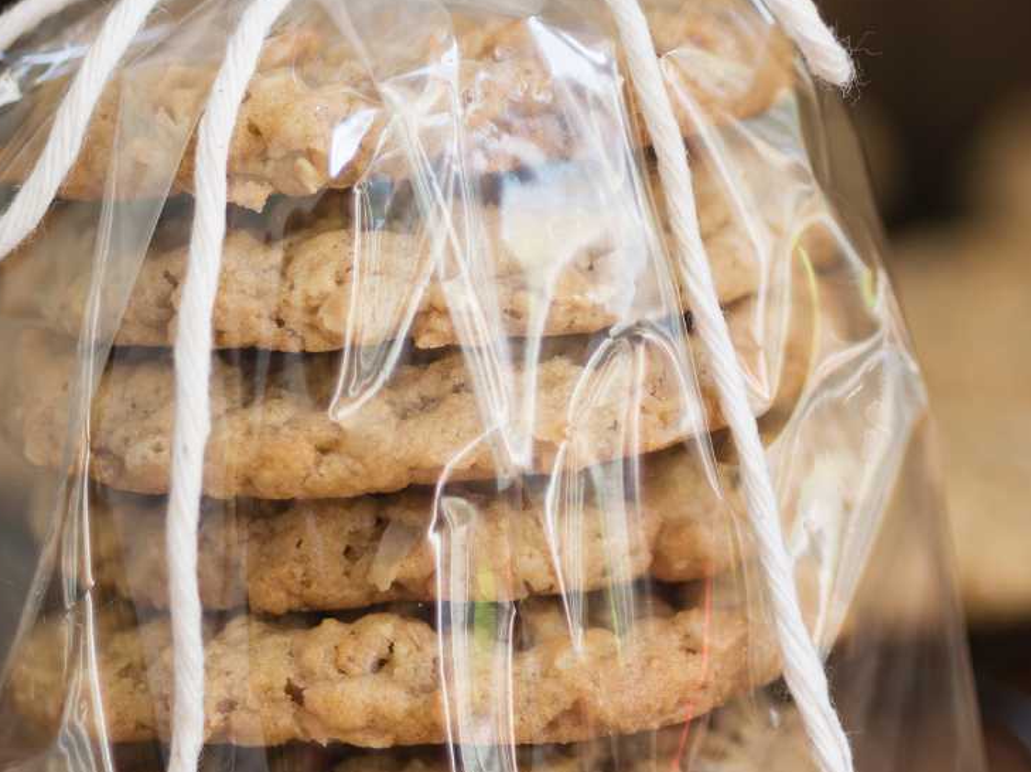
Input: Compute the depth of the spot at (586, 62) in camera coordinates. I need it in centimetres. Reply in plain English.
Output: Somewhere near 22.5 centimetres.
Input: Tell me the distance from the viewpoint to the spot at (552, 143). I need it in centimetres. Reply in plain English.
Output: 22.3 centimetres from the camera.
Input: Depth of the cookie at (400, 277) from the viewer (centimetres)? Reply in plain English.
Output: The depth is 21.7 centimetres.
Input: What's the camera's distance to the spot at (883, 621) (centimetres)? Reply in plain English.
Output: That's 24.7 centimetres.
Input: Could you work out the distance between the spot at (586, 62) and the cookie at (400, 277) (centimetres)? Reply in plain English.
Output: About 2.6 centimetres, straight-line.
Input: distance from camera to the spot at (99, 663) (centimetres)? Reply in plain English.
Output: The spot at (99, 663) sits about 21.8 centimetres away.
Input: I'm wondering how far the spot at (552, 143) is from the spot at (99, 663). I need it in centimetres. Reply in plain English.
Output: Approximately 6.1 centimetres.
